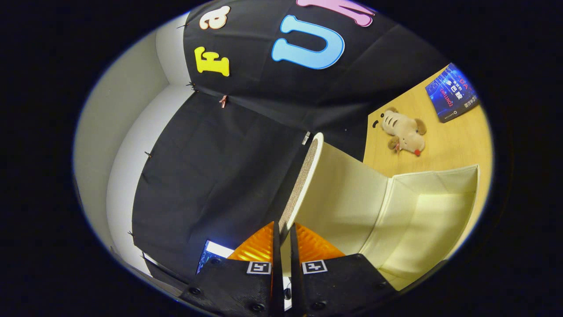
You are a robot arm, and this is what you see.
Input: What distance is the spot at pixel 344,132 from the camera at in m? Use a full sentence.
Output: Measured from the camera, the spot at pixel 344,132 is 0.916 meters away.
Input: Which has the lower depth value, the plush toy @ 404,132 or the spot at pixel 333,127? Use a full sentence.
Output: In the depth comparison of the plush toy @ 404,132 and the spot at pixel 333,127, the closer one is the plush toy @ 404,132.
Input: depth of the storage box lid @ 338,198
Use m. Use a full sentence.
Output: In camera coordinates, the storage box lid @ 338,198 has a depth of 0.172 meters.
